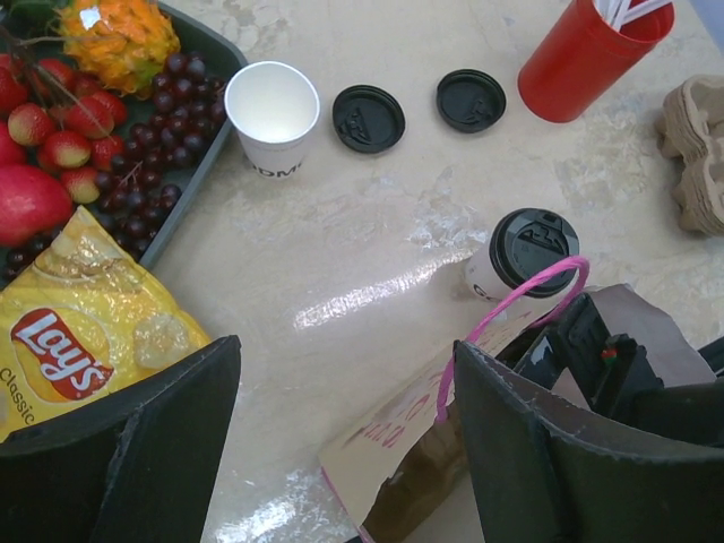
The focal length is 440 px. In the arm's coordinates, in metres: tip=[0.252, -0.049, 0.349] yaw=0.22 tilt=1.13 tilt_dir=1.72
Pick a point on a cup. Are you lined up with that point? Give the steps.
Cup: pixel (269, 98)
Where the gripper would land, going straight down: (313, 385)
Error right in the image ≈ -0.055 m
Error up in the image ≈ 0.264 m
Image right, in the arm's axes = (cos(yaw), sin(yaw)) = (cos(0.22), sin(0.22)) = (0.976, 0.218)
Image up, in the arm's axes = (-sin(yaw), cos(yaw)) = (-0.218, 0.976)
Move = error right × image right + error up × image up = -0.055 × (0.976, 0.218) + 0.264 × (-0.218, 0.976) = (-0.111, 0.246) m
Target = tip + move = (0.252, -0.049) + (-0.111, 0.246) = (0.141, 0.197) m
Length of the move = √((-0.111)² + 0.246²) = 0.270 m
Lined up (within 0.02 m)? 0.270 ≥ 0.02, so no
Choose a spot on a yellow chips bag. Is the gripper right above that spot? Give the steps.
Yellow chips bag: pixel (92, 325)
Where the gripper would land, going straight down: (313, 385)
Error right in the image ≈ -0.190 m
Error up in the image ≈ 0.045 m
Image right, in the arm's axes = (cos(yaw), sin(yaw)) = (cos(0.22), sin(0.22)) = (0.976, 0.218)
Image up, in the arm's axes = (-sin(yaw), cos(yaw)) = (-0.218, 0.976)
Move = error right × image right + error up × image up = -0.190 × (0.976, 0.218) + 0.045 × (-0.218, 0.976) = (-0.195, 0.003) m
Target = tip + move = (0.252, -0.049) + (-0.195, 0.003) = (0.057, -0.046) m
Length of the move = √((-0.195)² + 0.003²) = 0.195 m
Lined up (within 0.02 m)? 0.195 ≥ 0.02, so no
